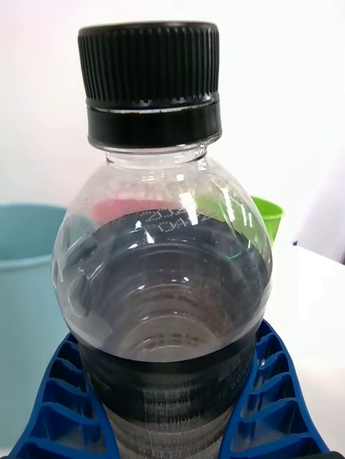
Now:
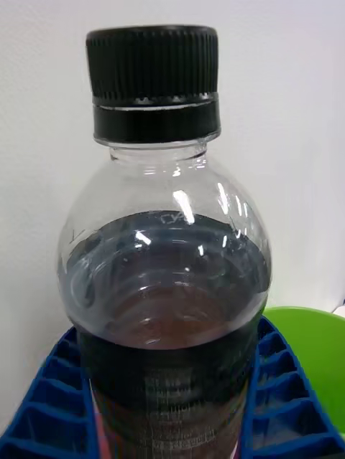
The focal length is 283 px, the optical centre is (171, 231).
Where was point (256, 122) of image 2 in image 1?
[222, 69]
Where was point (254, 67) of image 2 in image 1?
[223, 34]
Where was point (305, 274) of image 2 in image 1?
[256, 196]
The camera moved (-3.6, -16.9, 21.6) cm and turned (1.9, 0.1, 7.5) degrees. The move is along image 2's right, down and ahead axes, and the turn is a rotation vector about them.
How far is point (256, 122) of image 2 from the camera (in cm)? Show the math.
Match in image 1: (222, 69)
Lens distortion: small
Without the rotation = (222, 69) rotated by (-1.9, -0.1, -7.5) degrees = (200, 76)
Parallax in x = 200 - 256 = -56 px
Pixels from centre = 200 - 171 = 29 px
Depth = (focal length * move right - pixels from centre * move ahead) / parallax = (283 * (-3.6) - 29 * 21.6) / (-56) = (-1018.8 - 626.4) / (-56) = -1645.2 / (-56) = 29.4 cm
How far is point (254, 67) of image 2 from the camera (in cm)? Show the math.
Match in image 1: (223, 34)
Lens distortion: small
Without the rotation = (223, 34) rotated by (-1.9, -0.1, -7.5) degrees = (196, 43)
Parallax in x = 196 - 254 = -58 px
Pixels from centre = 196 - 171 = 25 px
Depth = (focal length * move right - pixels from centre * move ahead) / parallax = (283 * (-3.6) - 25 * 21.6) / (-58) = (-1018.8 - 540) / (-58) = -1558.8 / (-58) = 26.9 cm
